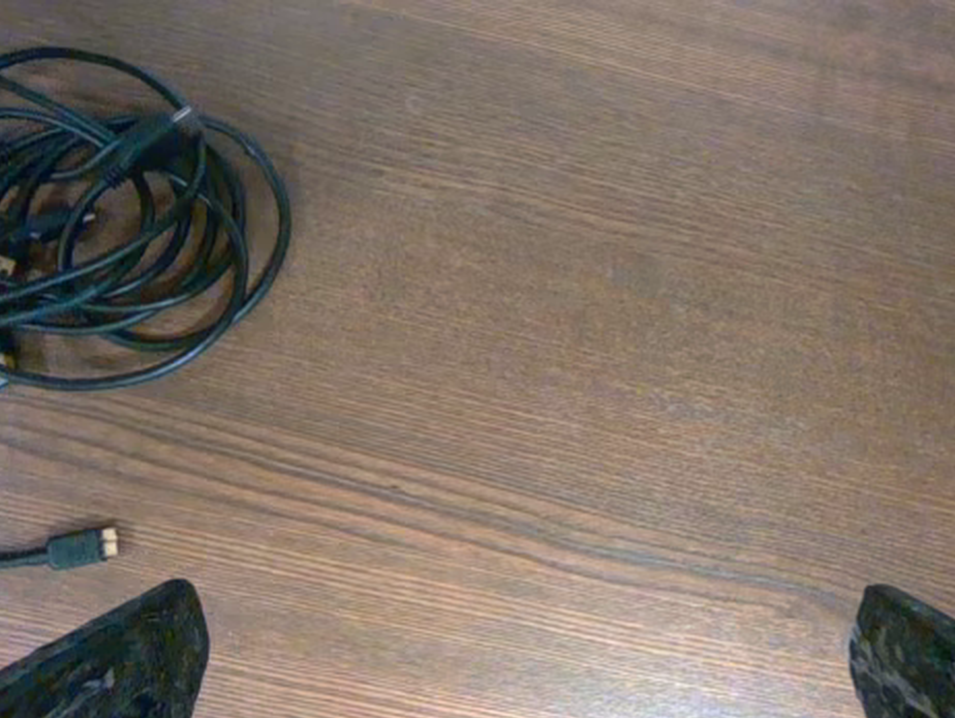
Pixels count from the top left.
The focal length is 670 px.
The plug at pixel (89,547) sits 271 mm from the gripper's fingertips.
